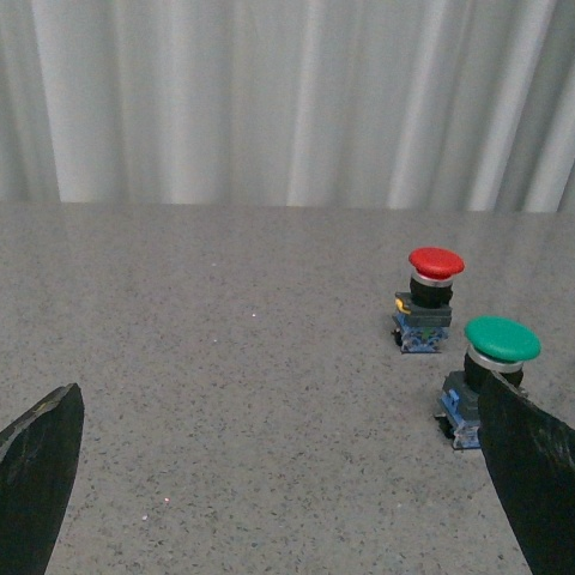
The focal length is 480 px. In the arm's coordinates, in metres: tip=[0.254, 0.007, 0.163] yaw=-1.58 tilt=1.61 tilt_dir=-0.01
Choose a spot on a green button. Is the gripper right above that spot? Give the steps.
Green button: pixel (498, 338)
Going straight down, the gripper lands: below the image
Error right in the image ≈ 0.142 m
Error up in the image ≈ 0.140 m
Image right, in the arm's axes = (cos(yaw), sin(yaw)) = (cos(-1.58), sin(-1.58)) = (-0.009, -1.000)
Image up, in the arm's axes = (-sin(yaw), cos(yaw)) = (1.000, -0.009)
Move = error right * image right + error up * image up = 0.142 * (-0.009, -1.000) + 0.140 * (1.000, -0.009) = (0.139, -0.143) m
Goal = tip + move = (0.254, 0.007) + (0.139, -0.143) = (0.393, -0.136) m
Distance to move = sqrt(0.139^2 + (-0.143)^2) = 0.199 m
Lined up (within 0.02 m)? 0.199 >= 0.02, so no
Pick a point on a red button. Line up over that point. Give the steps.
Red button: pixel (435, 262)
Going straight down, the gripper lands: below the image
Error right in the image ≈ 0.140 m
Error up in the image ≈ 0.230 m
Image right, in the arm's axes = (cos(yaw), sin(yaw)) = (cos(-1.58), sin(-1.58)) = (-0.009, -1.000)
Image up, in the arm's axes = (-sin(yaw), cos(yaw)) = (1.000, -0.009)
Move = error right * image right + error up * image up = 0.140 * (-0.009, -1.000) + 0.230 * (1.000, -0.009) = (0.229, -0.142) m
Goal = tip + move = (0.254, 0.007) + (0.229, -0.142) = (0.483, -0.135) m
Distance to move = sqrt(0.229^2 + (-0.142)^2) = 0.269 m
Already lined up (within 0.02 m)? 0.269 >= 0.02, so no
